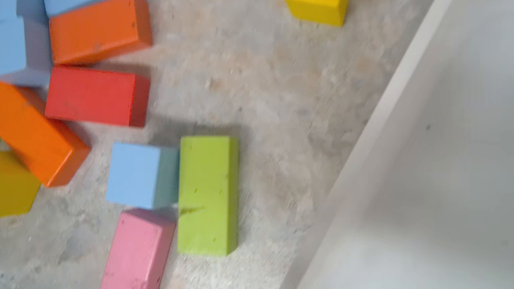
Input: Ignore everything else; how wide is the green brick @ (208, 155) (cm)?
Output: 3.3
